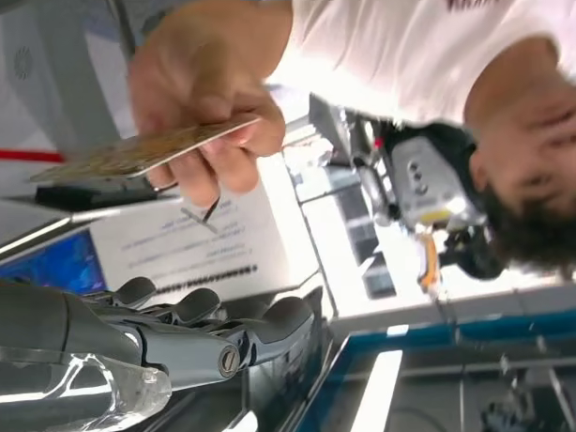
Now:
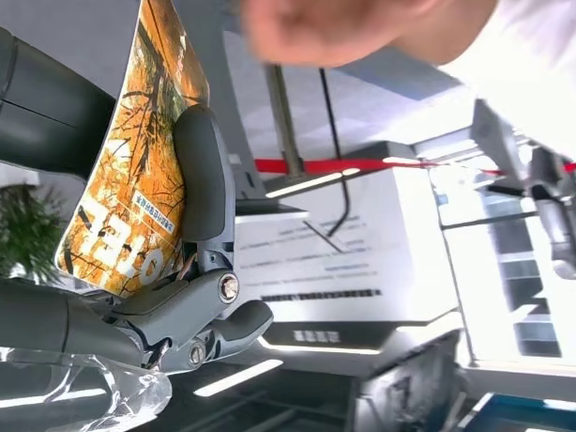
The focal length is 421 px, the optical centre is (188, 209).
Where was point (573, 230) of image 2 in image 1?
[384, 189]
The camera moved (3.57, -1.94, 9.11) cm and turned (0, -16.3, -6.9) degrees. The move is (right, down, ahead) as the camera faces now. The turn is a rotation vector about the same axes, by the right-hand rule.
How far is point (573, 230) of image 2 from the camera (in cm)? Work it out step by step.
Match in image 1: (384, 189)
Lens distortion: too large to triangulate
Depth by eye ≈ 149.2 cm
